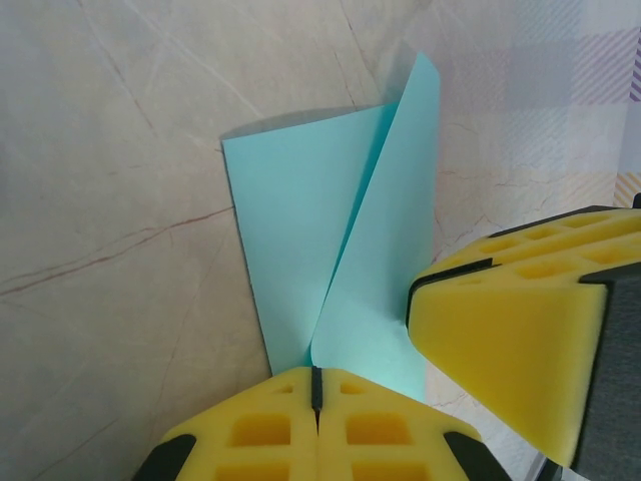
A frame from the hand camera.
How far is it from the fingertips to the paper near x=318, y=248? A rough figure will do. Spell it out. thirty-four millimetres
